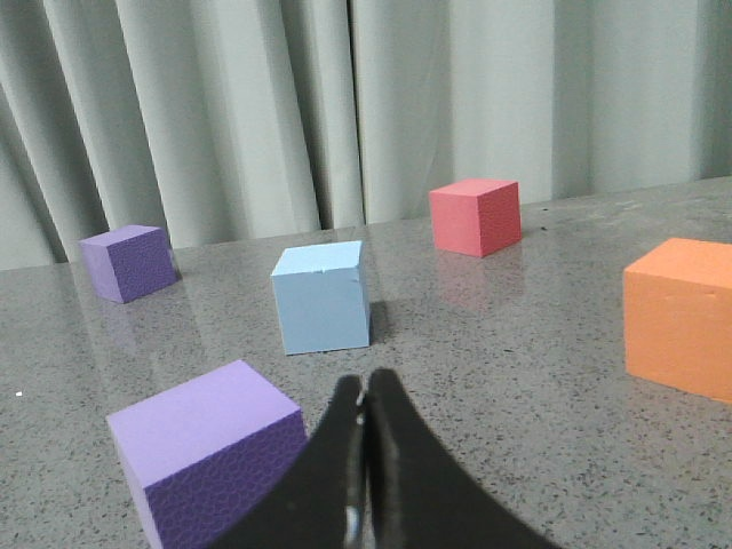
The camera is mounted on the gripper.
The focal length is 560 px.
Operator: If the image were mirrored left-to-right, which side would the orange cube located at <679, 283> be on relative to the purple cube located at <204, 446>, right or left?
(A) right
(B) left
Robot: B
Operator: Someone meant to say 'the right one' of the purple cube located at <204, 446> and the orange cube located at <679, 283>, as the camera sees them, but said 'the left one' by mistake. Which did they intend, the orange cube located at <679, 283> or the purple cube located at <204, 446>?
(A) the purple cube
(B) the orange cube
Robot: B
